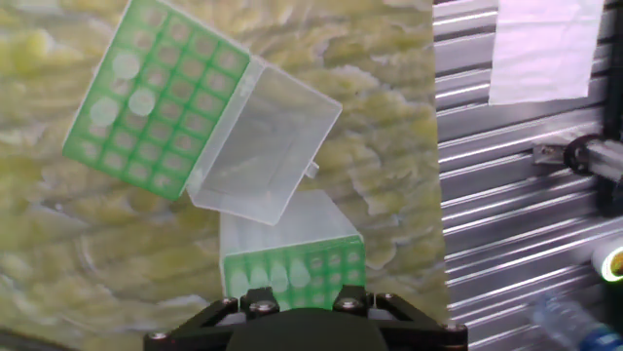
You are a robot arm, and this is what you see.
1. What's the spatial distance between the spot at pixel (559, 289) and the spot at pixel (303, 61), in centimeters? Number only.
43
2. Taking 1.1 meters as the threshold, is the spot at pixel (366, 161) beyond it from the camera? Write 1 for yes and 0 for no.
0
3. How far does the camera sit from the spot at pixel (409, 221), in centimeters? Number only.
51
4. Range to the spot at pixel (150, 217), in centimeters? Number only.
46
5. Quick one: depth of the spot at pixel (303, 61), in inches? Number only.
18
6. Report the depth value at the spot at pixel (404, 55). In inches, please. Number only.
18
